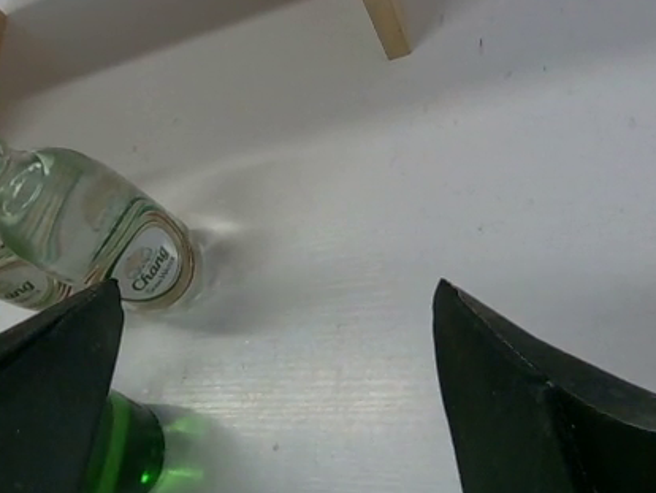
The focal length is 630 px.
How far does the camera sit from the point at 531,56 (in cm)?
36.6

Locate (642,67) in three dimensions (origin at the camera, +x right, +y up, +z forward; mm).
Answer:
(170, 97, 340)

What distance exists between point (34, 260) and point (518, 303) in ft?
0.786

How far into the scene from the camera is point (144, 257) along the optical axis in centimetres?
33.5

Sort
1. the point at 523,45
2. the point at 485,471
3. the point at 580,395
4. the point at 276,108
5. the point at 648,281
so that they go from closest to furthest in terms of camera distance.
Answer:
the point at 580,395 < the point at 485,471 < the point at 648,281 < the point at 523,45 < the point at 276,108

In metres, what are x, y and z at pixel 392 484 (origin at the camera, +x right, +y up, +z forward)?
(0.031, -0.116, 0.309)

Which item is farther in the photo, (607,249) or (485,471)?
(607,249)

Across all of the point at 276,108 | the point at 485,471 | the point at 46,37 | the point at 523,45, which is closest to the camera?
the point at 485,471

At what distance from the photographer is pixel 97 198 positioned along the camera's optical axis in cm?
30.2

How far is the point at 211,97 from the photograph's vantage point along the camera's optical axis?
0.447 metres

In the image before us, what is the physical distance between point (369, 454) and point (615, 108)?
0.223m

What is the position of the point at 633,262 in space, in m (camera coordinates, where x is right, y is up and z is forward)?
(0.147, -0.007, 0.306)

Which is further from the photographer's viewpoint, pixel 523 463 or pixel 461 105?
pixel 461 105

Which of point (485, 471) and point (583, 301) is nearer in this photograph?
point (485, 471)

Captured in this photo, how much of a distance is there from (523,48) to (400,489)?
0.256 meters

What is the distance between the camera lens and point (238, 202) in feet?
1.328

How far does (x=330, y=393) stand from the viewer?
13.26 inches

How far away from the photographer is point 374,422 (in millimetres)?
323

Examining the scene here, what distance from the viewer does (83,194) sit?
0.295m

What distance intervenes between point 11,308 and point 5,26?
0.307 m

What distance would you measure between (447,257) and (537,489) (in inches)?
10.20

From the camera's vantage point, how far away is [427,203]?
1.169 ft
